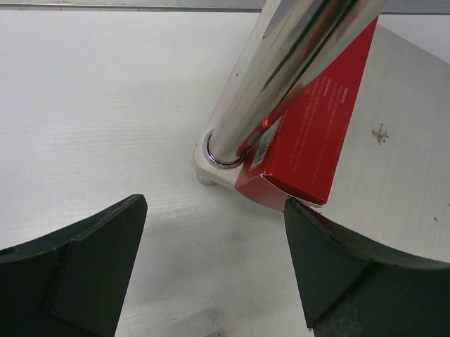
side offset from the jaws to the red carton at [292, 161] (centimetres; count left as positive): -4
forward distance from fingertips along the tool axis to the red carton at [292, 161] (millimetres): 16
